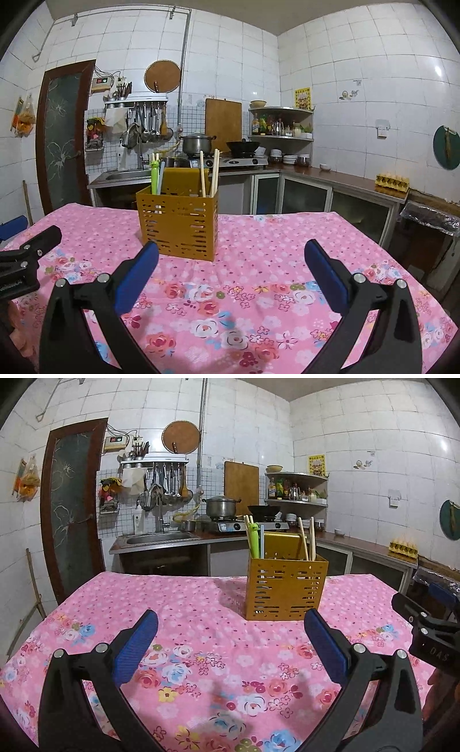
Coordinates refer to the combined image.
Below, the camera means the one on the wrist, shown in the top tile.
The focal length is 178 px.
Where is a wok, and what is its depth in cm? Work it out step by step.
Pixel: (243, 145)
Opposite edges: (229, 149), (257, 147)
Size in the image = √((257 - 229)² + (149 - 147)²) = 28 px
Physical size ≈ 25.7 cm
Distance = focal length · physical size / size in the image = 178 · 25.7 / 28 = 163.4 cm
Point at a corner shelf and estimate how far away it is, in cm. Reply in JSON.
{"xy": [282, 124], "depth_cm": 177.7}
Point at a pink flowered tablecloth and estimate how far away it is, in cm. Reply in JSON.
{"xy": [273, 244], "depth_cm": 37.8}
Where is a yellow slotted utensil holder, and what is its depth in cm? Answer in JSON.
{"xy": [179, 221], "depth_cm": 30.6}
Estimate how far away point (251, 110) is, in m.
1.872
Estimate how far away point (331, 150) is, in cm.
159.6
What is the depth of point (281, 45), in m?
1.826
